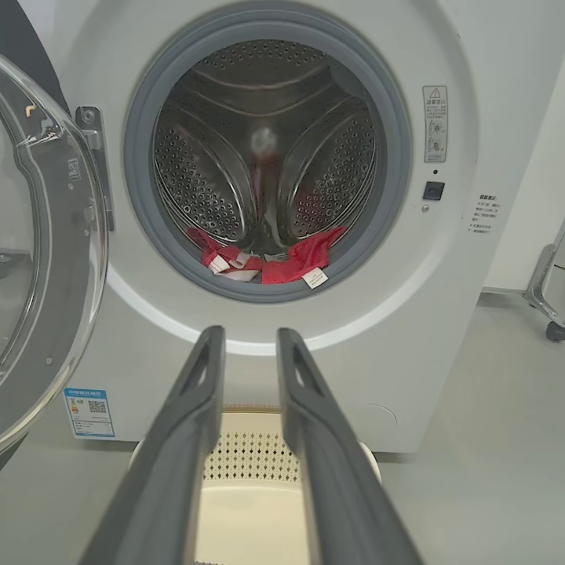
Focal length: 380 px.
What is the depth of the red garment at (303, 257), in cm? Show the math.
Actual size ~ 10.9 cm
Endpoints: (262, 279), (333, 243)
Size in the image = sqrt((333 - 262)**2 + (279 - 243)**2) = 80 px
Distance from the camera = focal length * actual size / size in the image = 380 * 10.9 / 80 = 51.8 cm
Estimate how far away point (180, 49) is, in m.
0.40
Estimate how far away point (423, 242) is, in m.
0.49
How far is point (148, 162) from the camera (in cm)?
45.9
